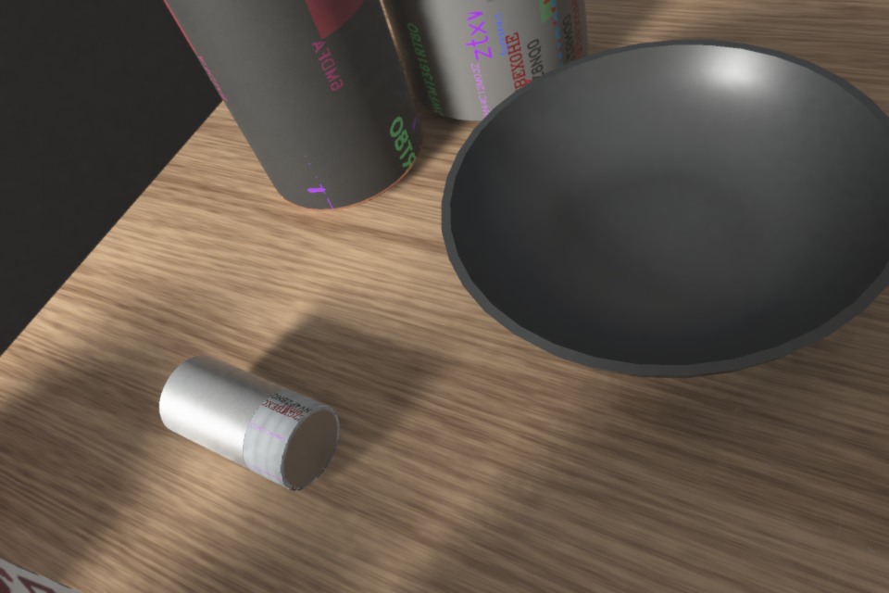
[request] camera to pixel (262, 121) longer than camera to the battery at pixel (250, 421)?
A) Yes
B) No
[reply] A)
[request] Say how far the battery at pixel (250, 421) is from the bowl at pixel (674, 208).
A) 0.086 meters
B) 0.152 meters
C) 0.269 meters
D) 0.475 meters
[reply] B)
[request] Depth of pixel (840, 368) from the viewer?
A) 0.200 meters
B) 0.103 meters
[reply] A)
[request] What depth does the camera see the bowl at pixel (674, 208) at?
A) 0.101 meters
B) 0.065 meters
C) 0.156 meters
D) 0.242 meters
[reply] D)
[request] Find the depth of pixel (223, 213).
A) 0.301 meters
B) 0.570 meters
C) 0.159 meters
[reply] A)
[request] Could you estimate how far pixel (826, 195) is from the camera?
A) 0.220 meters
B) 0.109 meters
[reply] A)
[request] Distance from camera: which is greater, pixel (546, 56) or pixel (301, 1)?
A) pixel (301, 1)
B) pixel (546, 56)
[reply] B)
